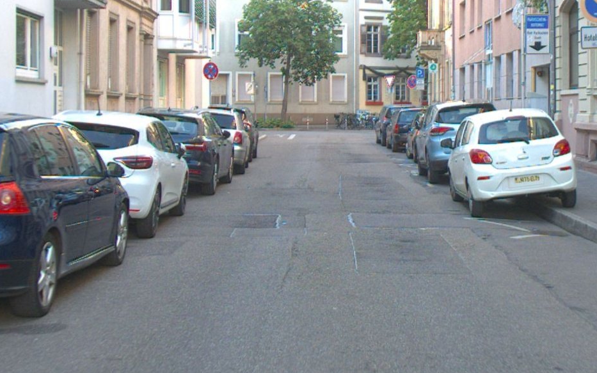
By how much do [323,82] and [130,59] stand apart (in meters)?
48.1

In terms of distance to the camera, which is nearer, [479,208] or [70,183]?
[70,183]

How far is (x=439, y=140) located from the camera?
70.2ft

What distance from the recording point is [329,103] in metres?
79.6

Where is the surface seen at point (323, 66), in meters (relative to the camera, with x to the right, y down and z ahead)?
(1.77, -8.06, 72.49)

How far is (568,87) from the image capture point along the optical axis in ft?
85.6

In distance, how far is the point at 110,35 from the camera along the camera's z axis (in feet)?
92.4

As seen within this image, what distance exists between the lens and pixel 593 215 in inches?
560

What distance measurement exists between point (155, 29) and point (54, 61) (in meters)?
12.9

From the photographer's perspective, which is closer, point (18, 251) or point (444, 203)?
point (18, 251)

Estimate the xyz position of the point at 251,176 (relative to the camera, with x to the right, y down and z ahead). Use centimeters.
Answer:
(-110, -22, 2442)

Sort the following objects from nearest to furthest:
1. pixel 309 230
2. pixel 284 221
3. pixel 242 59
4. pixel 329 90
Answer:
pixel 309 230, pixel 284 221, pixel 242 59, pixel 329 90

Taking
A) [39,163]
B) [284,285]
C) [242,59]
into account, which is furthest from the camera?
[242,59]

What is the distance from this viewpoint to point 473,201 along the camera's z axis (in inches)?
602

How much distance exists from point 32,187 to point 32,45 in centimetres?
1432

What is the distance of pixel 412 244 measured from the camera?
40.2ft

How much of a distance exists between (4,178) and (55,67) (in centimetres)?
1593

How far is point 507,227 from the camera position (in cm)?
1412

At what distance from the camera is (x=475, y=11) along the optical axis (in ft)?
138

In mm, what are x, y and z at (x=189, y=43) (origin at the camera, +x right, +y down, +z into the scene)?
(-3836, -4809, 36670)

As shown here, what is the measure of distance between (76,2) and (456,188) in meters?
9.97

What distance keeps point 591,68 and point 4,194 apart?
17.5 metres
